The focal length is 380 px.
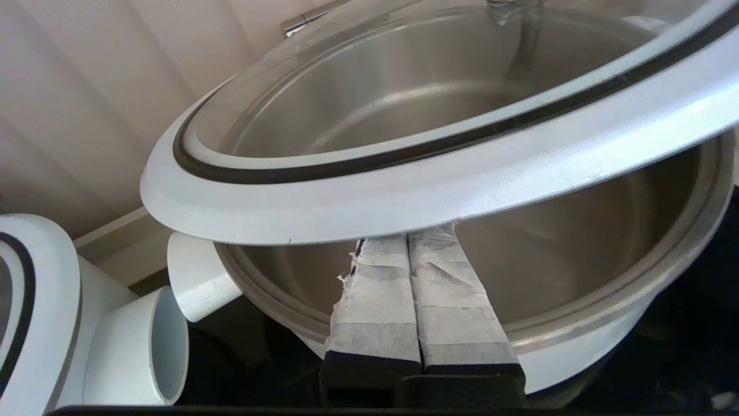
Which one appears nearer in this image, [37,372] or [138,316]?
[37,372]

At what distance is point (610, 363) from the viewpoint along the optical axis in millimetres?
249

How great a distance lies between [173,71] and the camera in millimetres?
367

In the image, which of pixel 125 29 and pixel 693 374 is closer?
pixel 693 374

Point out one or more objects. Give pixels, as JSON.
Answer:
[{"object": "lid", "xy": [404, 193]}, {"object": "open pot", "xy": [582, 346]}]

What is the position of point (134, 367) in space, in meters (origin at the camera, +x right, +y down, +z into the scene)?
(-0.131, 0.085, 0.206)

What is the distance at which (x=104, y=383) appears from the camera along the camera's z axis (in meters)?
0.205

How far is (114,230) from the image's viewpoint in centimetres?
40.7

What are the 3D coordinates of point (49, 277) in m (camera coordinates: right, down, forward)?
(-0.194, 0.038, 0.225)

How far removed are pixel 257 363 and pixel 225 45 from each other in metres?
0.303

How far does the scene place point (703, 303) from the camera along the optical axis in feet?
0.835

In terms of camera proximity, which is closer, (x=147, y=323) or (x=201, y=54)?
(x=147, y=323)

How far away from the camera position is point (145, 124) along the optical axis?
15.10 inches

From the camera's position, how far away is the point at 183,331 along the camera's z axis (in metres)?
0.247

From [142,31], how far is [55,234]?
19.8cm

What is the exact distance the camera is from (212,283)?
0.237m

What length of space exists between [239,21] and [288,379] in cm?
33.4

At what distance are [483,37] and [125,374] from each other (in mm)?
361
